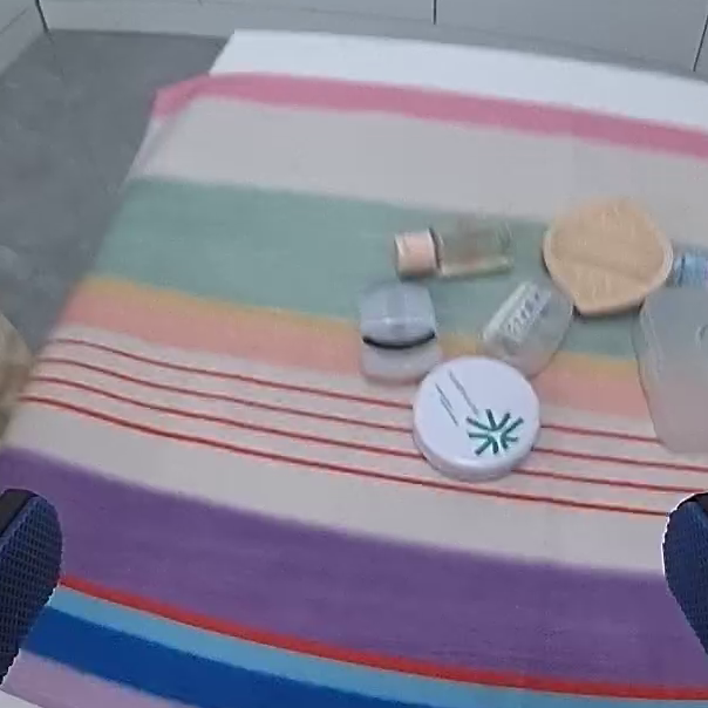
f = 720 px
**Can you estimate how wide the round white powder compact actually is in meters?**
About 0.055 meters across.

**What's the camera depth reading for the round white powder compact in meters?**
Depth: 0.306 meters.

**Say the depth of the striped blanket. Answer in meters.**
Estimated at 0.271 meters.

